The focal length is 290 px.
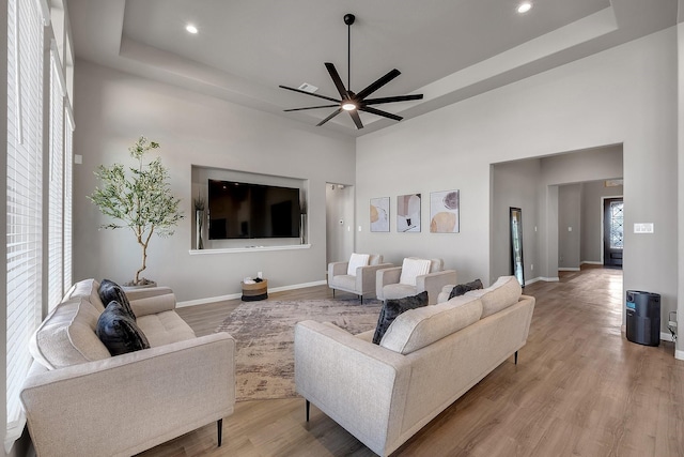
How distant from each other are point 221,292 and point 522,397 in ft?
14.5

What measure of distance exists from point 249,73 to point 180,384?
4.54 m

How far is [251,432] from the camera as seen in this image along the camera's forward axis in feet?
5.99

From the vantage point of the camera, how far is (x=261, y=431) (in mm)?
1834

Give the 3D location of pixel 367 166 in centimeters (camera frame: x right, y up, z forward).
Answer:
(59, 145, 683)

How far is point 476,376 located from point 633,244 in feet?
9.86

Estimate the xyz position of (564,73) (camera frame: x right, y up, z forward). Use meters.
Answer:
(3.04, 2.11, 3.97)

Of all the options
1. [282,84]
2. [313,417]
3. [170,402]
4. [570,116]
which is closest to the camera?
[170,402]

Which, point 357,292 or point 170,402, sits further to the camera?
point 357,292

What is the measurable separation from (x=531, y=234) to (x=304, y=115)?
561cm

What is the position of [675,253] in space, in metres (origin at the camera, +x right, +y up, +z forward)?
(3.63, -0.27, 3.17)

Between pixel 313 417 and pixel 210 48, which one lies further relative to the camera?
pixel 210 48

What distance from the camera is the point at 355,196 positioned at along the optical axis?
23.3 feet

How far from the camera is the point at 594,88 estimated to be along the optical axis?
12.3 feet

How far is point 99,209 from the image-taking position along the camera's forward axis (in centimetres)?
393

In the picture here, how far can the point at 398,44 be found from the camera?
387 centimetres

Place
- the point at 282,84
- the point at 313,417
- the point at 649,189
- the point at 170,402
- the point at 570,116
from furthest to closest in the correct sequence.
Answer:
the point at 282,84
the point at 570,116
the point at 649,189
the point at 313,417
the point at 170,402

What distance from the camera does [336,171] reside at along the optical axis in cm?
666

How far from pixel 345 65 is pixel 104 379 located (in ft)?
14.8

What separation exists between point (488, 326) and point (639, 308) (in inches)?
98.1

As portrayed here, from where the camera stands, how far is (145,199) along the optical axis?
12.7 feet

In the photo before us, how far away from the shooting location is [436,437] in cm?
177
